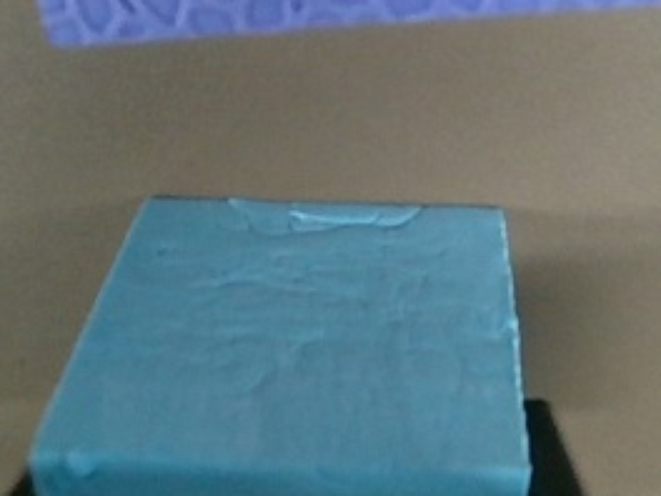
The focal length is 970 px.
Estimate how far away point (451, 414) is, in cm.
12.1
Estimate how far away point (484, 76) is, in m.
0.149
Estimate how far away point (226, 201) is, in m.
0.162
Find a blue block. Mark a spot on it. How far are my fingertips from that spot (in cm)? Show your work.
Where the fingertips would meet: at (313, 464), depth ≈ 16.4 cm
Blue block: at (279, 457), depth ≈ 11.4 cm
Ahead = object depth - fingertip depth = 11.4 - 16.4 = -5.0 cm
Right of the fingertips ≈ -0.1 cm
Down from the fingertips ≈ -1.9 cm
Total distance = √(ahead² + right² + down²) = √((-5.0)² + (-0.1)² + (-1.9)²) = 5.3 cm
